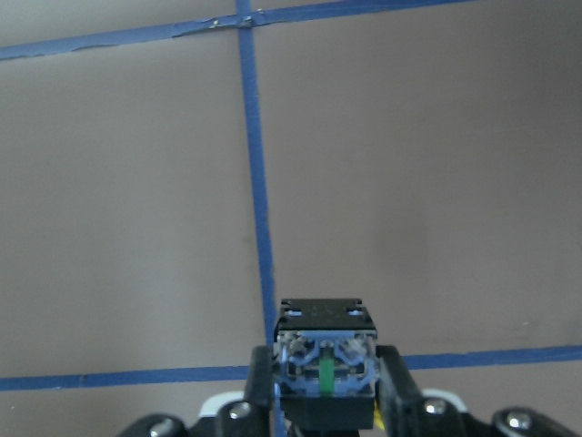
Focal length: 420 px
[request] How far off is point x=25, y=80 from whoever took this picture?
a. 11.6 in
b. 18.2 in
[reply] a.
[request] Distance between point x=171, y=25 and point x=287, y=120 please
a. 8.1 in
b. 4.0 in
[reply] b.
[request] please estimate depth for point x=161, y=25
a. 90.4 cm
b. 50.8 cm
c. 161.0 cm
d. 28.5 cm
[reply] d.
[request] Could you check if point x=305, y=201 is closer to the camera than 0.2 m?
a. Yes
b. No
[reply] b.
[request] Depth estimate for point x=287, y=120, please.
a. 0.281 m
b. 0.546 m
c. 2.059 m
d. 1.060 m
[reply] a.
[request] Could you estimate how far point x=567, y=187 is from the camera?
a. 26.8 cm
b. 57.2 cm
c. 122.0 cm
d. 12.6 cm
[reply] a.
